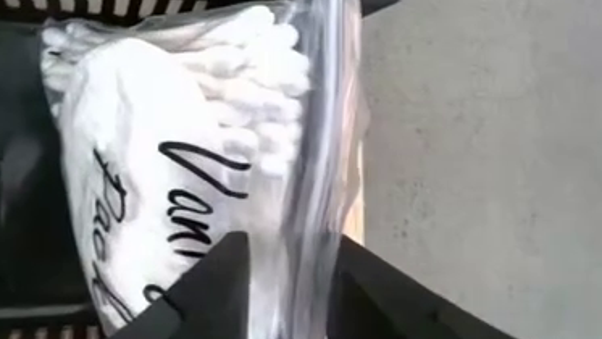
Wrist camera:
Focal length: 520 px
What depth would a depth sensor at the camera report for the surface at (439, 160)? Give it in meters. 1.19
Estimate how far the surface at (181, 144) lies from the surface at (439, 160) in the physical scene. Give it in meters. 1.13
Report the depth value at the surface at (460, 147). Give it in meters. 1.20
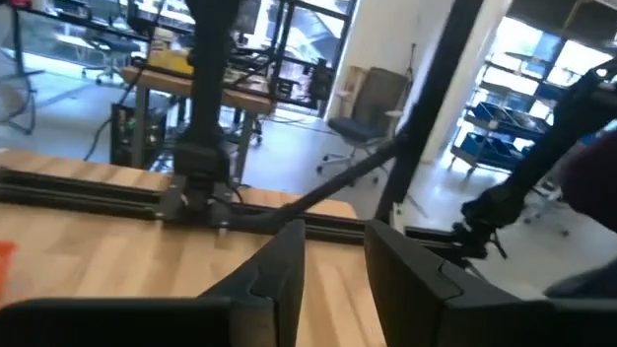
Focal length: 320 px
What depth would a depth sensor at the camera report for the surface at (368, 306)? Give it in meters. 0.50
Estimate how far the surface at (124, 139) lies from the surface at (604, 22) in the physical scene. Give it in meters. 5.73
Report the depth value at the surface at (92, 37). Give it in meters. 3.43
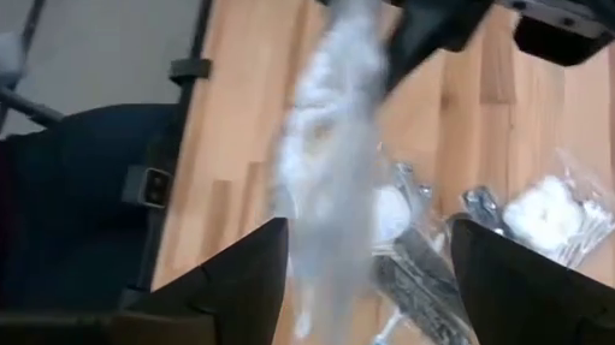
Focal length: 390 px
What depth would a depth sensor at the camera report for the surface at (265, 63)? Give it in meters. 0.51
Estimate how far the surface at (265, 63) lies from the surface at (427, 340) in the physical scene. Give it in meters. 0.38
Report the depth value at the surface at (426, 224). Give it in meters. 0.40
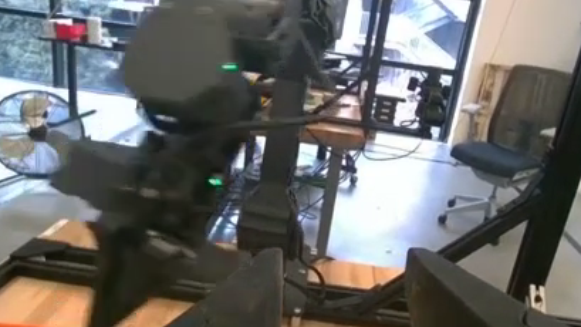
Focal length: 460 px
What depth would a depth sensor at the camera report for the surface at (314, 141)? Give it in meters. 1.90
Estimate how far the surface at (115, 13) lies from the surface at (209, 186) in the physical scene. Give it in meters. 4.48
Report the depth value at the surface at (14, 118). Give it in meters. 3.15
